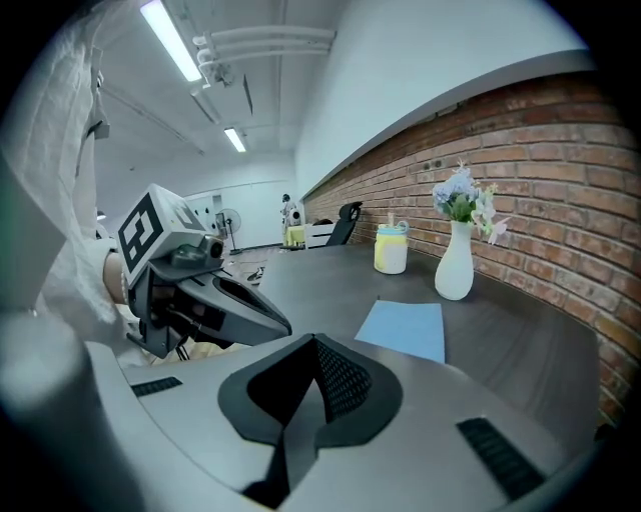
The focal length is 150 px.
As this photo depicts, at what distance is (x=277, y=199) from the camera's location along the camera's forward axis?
14.349 feet

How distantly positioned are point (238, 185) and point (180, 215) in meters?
5.012

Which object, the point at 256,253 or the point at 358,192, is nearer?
the point at 358,192

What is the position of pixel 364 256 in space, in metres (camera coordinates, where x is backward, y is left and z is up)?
(-0.743, -0.229, 0.007)

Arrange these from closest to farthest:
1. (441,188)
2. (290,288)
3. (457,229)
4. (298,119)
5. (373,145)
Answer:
1. (441,188)
2. (457,229)
3. (290,288)
4. (373,145)
5. (298,119)

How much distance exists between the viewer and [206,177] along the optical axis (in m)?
3.718

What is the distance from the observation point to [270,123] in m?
2.595

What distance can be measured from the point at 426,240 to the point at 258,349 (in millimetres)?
866

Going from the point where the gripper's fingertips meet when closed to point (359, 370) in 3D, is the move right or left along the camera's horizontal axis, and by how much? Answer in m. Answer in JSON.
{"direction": "right", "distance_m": 0.026}

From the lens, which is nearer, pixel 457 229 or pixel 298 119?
pixel 457 229

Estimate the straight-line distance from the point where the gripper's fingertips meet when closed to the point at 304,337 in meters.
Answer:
0.007

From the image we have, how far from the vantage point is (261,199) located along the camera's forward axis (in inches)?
168.52

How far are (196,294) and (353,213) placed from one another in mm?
1154

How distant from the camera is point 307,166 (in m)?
2.558

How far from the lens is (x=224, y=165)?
3758mm

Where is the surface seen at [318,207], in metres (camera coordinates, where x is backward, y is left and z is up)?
(-2.783, -0.009, 0.957)

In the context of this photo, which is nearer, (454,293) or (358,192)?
(454,293)

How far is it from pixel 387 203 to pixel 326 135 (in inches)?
47.86

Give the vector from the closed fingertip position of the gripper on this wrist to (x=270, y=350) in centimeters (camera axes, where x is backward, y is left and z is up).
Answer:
(2.5, 2.2, -0.4)

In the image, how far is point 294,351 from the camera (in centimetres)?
8.4

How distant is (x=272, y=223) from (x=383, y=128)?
167.22 inches

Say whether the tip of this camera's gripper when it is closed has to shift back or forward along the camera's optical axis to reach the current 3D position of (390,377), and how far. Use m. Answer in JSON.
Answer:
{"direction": "back", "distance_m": 0.055}

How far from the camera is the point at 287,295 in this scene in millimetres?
440

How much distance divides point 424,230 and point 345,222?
651 mm

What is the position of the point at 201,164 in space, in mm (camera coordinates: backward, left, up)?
(-3551, 3612, 2901)

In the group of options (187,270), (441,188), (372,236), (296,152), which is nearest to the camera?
(187,270)

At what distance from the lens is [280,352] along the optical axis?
7.9 cm
